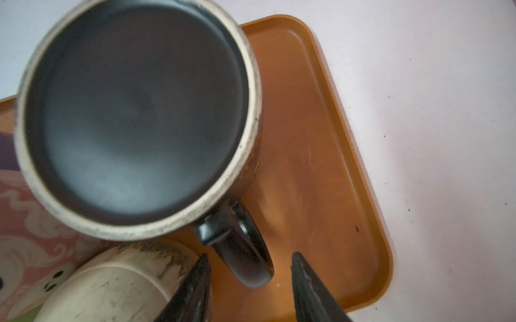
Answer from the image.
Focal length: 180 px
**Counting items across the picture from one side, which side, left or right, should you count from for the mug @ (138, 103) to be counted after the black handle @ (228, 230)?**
right

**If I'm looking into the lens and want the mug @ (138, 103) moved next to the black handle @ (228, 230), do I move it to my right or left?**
left

